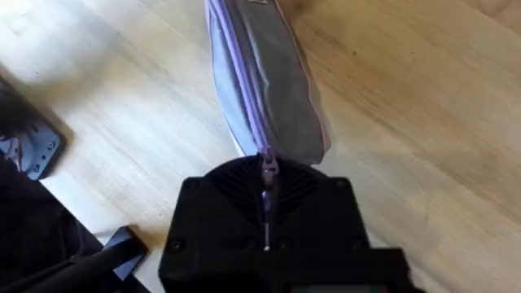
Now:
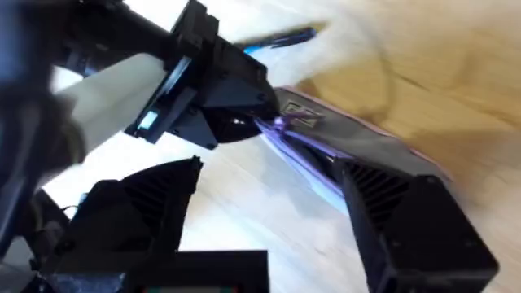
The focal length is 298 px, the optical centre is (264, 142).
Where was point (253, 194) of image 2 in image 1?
[182, 57]
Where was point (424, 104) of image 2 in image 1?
out of view
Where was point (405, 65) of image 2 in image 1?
out of view
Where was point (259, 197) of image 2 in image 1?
[189, 60]
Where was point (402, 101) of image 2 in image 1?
out of view
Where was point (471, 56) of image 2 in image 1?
out of view
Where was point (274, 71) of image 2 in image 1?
out of view
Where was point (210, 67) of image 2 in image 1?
out of view
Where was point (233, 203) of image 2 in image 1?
[158, 66]
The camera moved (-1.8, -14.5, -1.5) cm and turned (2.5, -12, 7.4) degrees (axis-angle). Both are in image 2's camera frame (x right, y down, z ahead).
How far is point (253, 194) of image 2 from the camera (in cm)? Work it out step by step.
In image 1: (182, 57)
Lens distortion: small
Without the rotation = (182, 57) rotated by (-2.5, 12, -7.4) degrees = (238, 81)
Parallax in y = 81 - 194 = -113 px
Pixels from centre = 81 - 142 = -61 px
Depth = (focal length * move down - pixels from centre * move ahead) / parallax = (298 * (-14.5) - (-61) * (-1.5)) / (-113) = (-4321 - 91.5) / (-113) = -4412.5 / (-113) = 39.0 cm
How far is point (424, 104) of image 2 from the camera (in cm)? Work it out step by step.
In image 1: out of view, so can't triangulate
Depth by eye: about 30.4 cm
